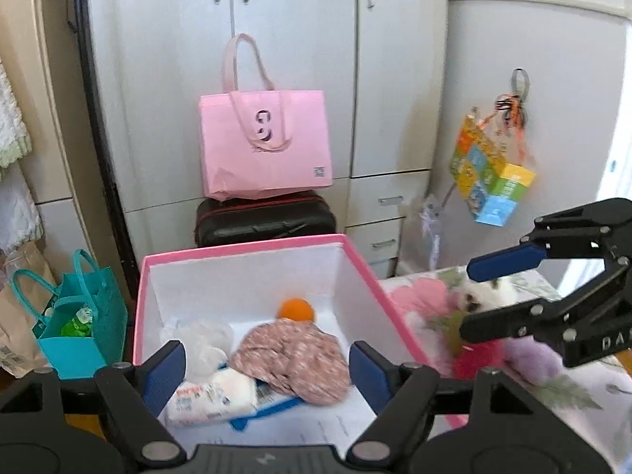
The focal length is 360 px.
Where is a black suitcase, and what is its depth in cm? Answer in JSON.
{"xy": [265, 219], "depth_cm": 87.0}
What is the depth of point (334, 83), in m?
0.903
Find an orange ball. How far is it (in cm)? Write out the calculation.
Position in the image: (296, 309)
Opposite edges: (278, 308), (313, 310)
Apparent span = √((313 - 278)² + (310 - 308)²) = 35 px
True span ≈ 3.8 cm
Distance from the camera = focal length · true span / apparent span = 360 · 3.8 / 35 = 39.1 cm
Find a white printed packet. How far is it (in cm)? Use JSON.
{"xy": [212, 395], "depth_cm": 29.2}
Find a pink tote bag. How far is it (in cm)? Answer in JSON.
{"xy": [265, 145], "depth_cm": 84.1}
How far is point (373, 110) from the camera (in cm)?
98.3
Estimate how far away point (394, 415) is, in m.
0.075
